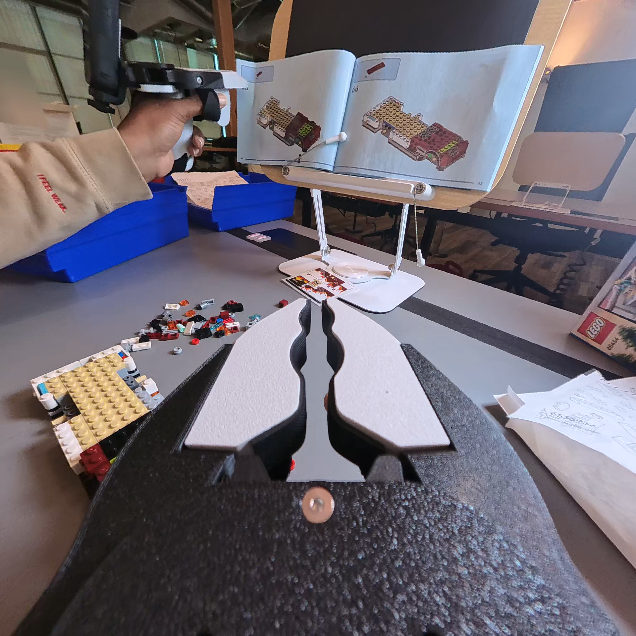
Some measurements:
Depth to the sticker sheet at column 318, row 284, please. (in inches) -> about 16.9 in
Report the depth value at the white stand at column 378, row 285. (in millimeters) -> about 440 mm
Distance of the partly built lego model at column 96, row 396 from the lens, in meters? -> about 0.207 m
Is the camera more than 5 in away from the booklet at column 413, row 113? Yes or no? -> yes
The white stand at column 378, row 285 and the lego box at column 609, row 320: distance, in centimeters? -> about 28.1 cm
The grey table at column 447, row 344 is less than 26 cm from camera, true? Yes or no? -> no
